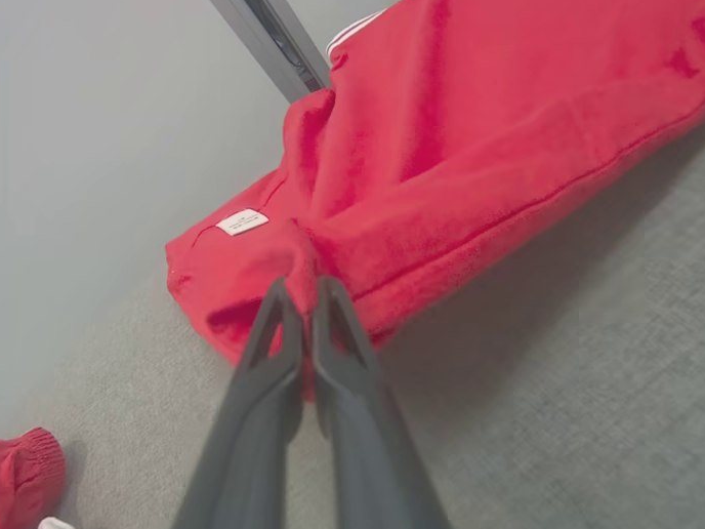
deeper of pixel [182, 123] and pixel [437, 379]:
pixel [182, 123]
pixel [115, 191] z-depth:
58.7 centimetres
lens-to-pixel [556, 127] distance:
15.2 centimetres
